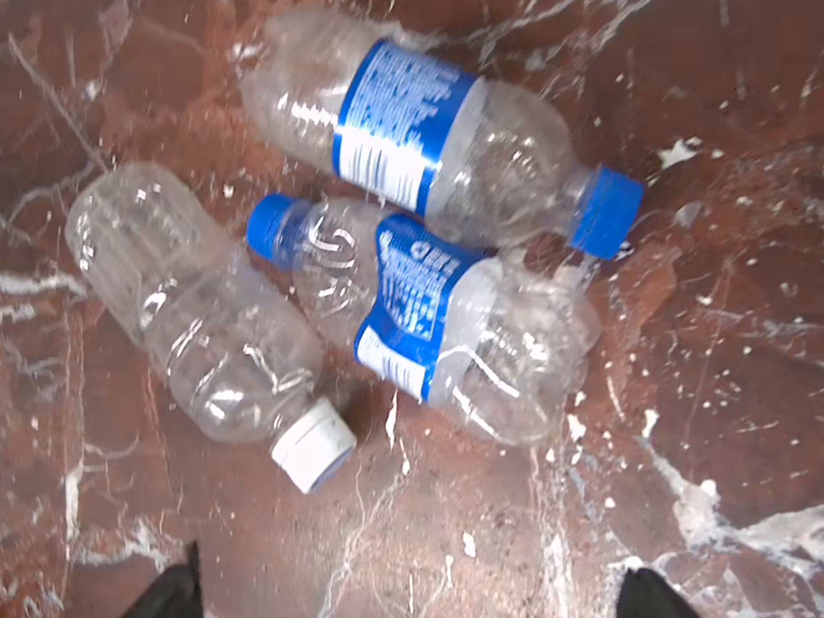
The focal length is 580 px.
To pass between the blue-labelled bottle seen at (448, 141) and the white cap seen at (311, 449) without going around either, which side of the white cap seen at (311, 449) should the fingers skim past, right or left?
Right.
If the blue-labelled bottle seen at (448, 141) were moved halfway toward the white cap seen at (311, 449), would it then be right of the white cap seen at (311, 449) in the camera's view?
Yes.
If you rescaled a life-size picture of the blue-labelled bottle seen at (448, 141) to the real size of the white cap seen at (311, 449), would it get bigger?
No.
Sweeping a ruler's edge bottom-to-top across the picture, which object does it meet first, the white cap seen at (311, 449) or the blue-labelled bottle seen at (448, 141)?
The white cap.
